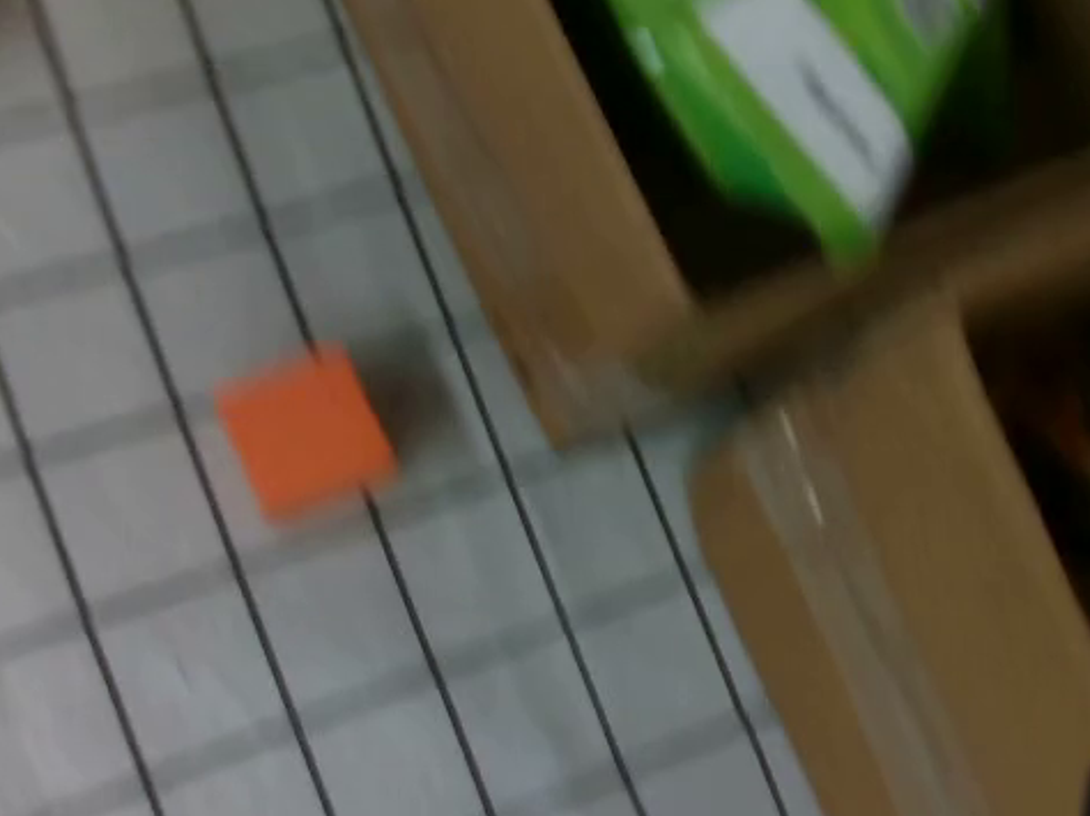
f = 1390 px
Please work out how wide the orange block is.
3.5 centimeters
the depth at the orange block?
36.6 centimeters
